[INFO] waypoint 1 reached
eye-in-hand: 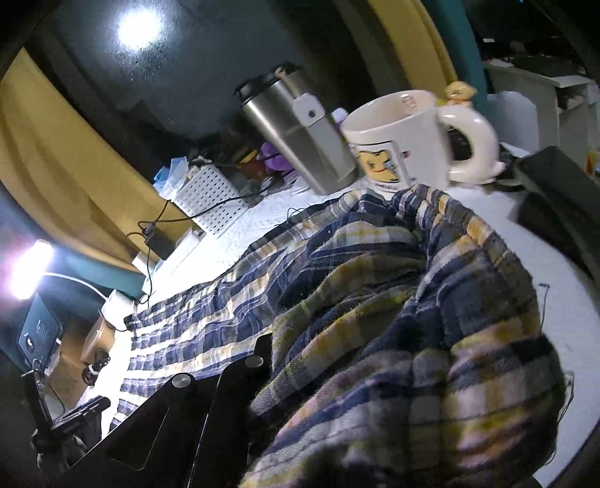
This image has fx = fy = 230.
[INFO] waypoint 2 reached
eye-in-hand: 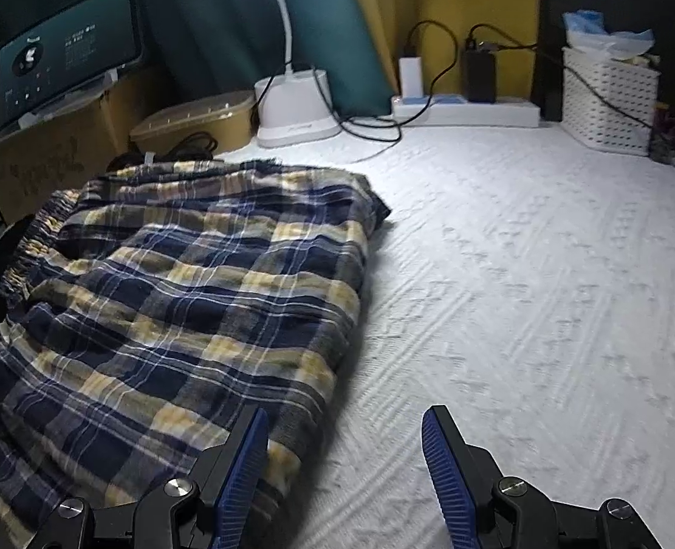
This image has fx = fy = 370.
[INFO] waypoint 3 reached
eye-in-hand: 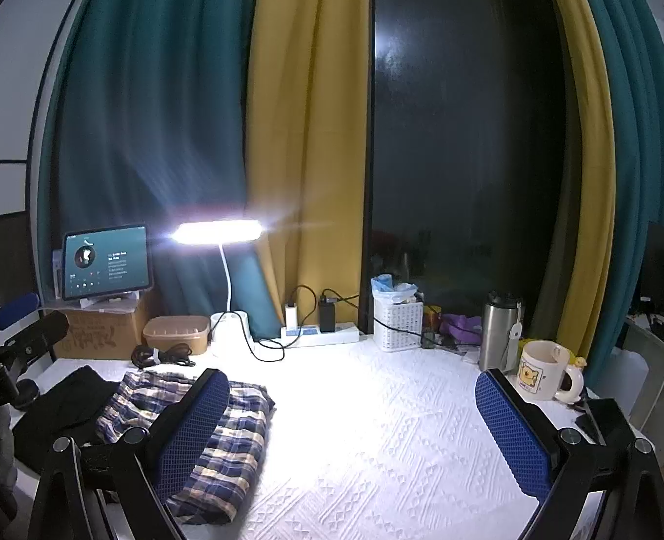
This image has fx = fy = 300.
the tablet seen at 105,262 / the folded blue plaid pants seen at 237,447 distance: 52.4 cm
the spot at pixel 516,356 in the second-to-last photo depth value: 16.1 cm
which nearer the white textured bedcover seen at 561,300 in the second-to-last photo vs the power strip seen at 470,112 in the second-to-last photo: The white textured bedcover
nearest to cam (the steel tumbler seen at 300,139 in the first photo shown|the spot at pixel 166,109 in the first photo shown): The steel tumbler seen at 300,139 in the first photo shown
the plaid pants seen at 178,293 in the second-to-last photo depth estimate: 18.4 cm
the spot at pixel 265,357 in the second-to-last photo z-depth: 15.4 cm
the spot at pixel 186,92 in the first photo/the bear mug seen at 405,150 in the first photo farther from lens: The spot at pixel 186,92 in the first photo
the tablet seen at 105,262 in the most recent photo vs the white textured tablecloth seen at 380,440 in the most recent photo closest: The white textured tablecloth
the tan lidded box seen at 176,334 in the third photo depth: 59.8 cm
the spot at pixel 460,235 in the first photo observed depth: 7.2 cm
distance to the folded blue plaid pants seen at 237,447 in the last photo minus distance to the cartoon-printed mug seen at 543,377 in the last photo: -6.1 cm
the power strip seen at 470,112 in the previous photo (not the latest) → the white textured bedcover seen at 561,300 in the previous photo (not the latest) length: 30.9 cm
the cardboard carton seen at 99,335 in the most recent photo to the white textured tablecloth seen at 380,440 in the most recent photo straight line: 62.1 cm
